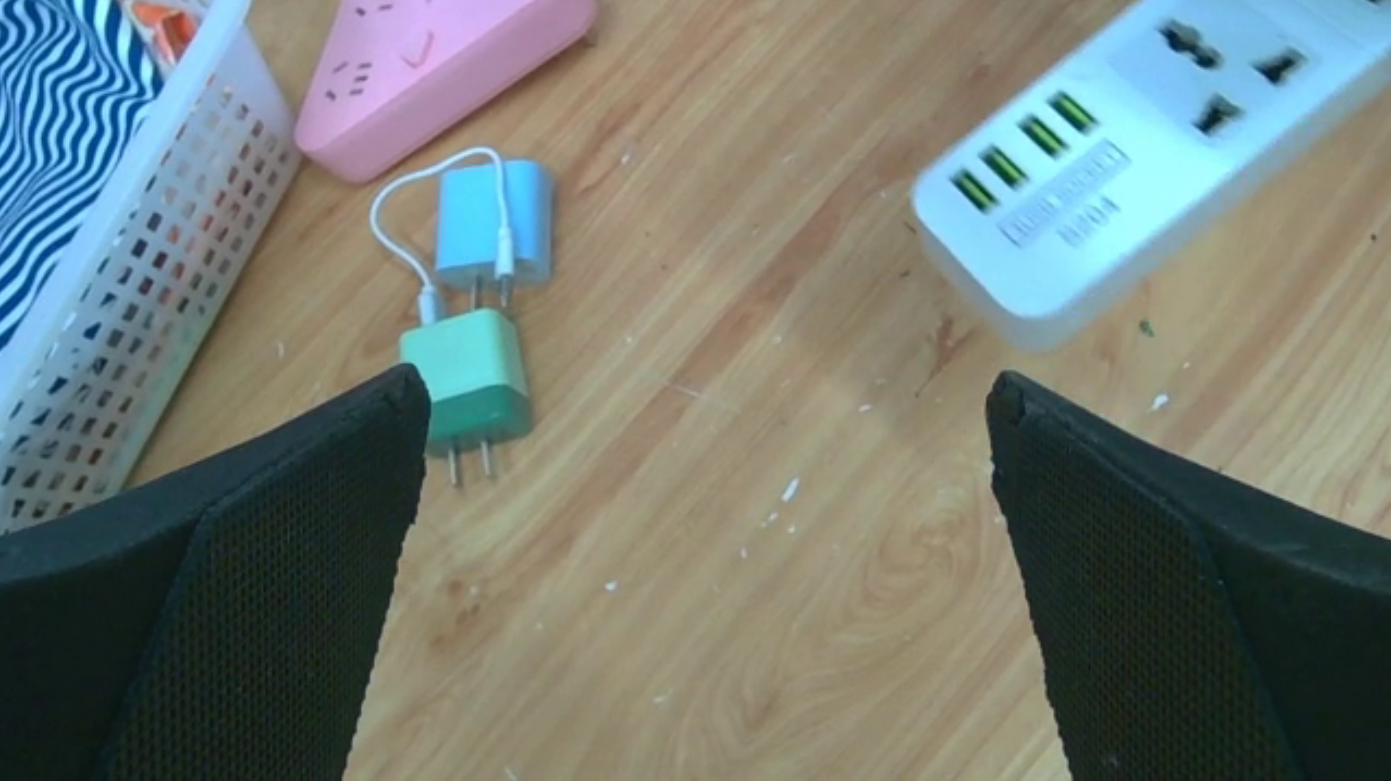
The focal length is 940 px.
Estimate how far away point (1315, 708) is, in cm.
6.9
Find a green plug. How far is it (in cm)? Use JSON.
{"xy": [462, 351], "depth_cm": 34.0}
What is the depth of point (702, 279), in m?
0.359
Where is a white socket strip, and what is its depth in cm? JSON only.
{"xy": [1244, 57], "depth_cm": 22.0}
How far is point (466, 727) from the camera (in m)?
0.316
